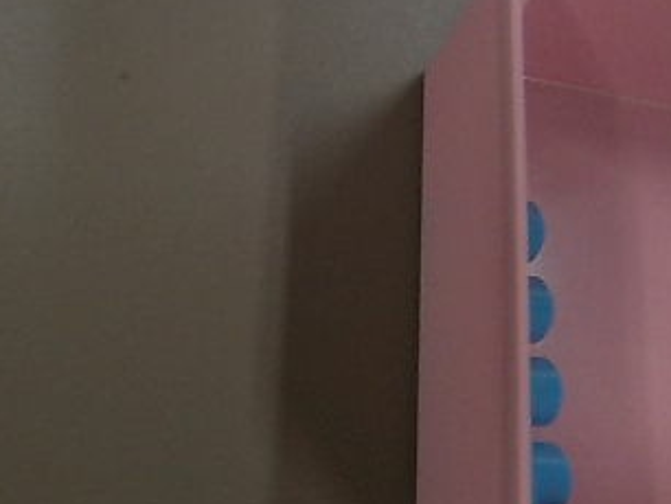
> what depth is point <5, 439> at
355 mm.
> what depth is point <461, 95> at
394 mm.
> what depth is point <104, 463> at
363 mm.
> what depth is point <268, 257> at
401 mm.
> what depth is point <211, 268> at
393 mm.
